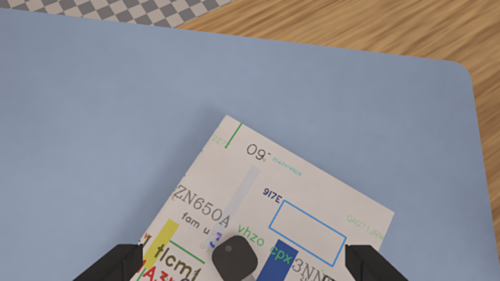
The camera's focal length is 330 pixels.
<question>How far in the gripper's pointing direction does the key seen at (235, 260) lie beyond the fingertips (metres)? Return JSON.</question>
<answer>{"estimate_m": 0.063}</answer>
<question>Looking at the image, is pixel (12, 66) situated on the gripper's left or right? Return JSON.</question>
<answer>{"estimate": "left"}</answer>
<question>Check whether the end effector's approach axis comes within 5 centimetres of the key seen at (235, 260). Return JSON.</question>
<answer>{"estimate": true}</answer>
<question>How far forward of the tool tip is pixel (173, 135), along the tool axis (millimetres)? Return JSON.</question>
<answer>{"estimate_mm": 109}</answer>
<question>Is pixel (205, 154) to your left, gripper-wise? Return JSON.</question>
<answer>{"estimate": true}</answer>
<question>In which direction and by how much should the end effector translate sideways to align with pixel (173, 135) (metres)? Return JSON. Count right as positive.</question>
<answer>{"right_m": -0.056}</answer>
